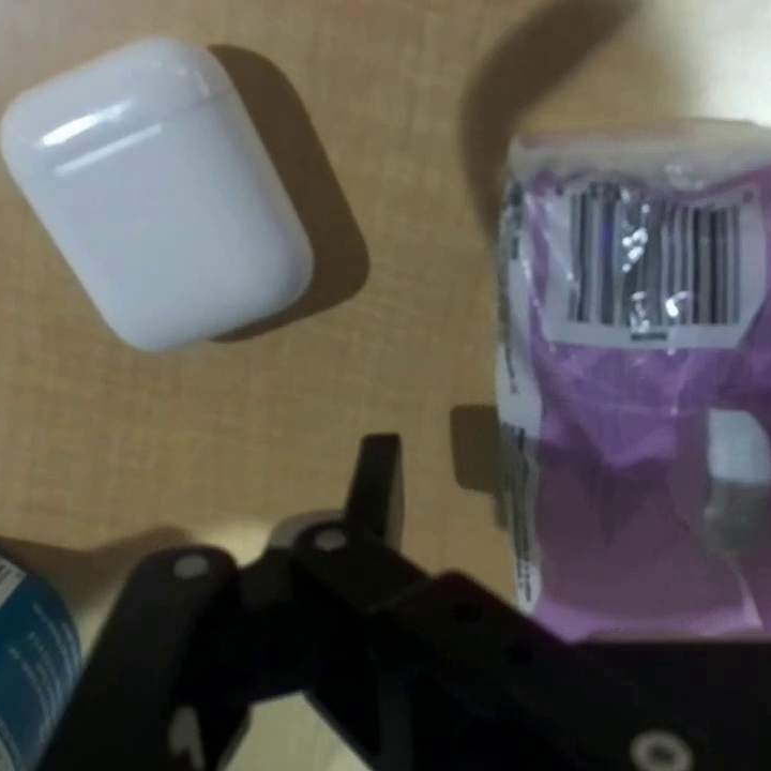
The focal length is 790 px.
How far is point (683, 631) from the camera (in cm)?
17.3
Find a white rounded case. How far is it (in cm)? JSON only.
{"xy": [157, 198], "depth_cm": 14.4}
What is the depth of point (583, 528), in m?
0.166
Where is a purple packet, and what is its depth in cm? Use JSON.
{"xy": [639, 386], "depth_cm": 15.3}
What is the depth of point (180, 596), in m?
0.100
